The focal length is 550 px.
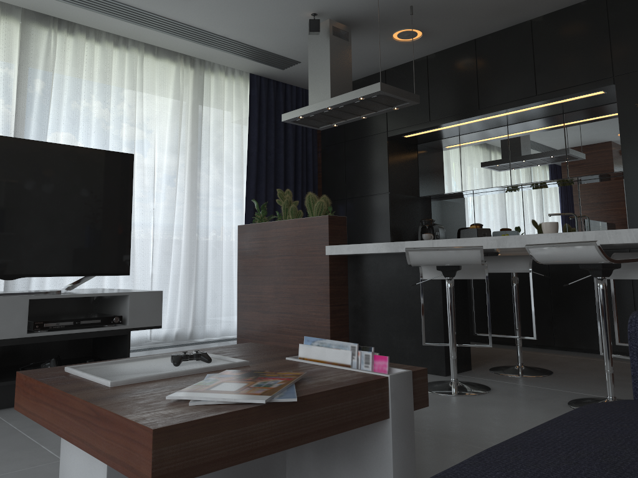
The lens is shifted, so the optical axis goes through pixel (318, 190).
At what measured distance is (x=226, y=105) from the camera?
5.38 m

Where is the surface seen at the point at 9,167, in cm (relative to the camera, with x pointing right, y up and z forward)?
(-155, 11, 275)

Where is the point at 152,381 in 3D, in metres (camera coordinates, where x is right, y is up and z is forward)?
(-0.41, -0.47, 1.36)

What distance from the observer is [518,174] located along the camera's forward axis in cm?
482

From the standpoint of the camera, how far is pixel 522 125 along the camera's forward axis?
4840 millimetres

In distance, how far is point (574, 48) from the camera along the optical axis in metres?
4.09

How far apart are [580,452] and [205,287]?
4.32 meters

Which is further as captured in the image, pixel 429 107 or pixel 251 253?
pixel 429 107

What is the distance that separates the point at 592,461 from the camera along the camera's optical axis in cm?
85

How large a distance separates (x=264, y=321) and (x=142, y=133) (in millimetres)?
1924

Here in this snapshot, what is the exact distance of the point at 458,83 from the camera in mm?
4797

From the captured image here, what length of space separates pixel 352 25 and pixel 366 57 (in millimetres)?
708

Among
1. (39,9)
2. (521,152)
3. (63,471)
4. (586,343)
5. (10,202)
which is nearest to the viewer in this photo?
(63,471)

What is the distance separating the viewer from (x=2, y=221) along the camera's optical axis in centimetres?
270

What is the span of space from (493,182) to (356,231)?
140 centimetres

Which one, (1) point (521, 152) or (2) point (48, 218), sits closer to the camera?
(2) point (48, 218)

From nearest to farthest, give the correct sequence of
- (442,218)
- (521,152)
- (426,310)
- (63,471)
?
1. (63,471)
2. (426,310)
3. (521,152)
4. (442,218)

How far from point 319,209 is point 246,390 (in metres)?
2.60

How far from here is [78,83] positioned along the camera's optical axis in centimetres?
433

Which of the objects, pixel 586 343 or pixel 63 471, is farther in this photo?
pixel 586 343

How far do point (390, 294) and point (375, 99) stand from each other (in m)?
1.39

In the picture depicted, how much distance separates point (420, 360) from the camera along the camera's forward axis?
3230mm

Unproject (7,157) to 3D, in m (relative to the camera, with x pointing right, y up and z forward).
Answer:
(-1.56, 0.16, 2.75)
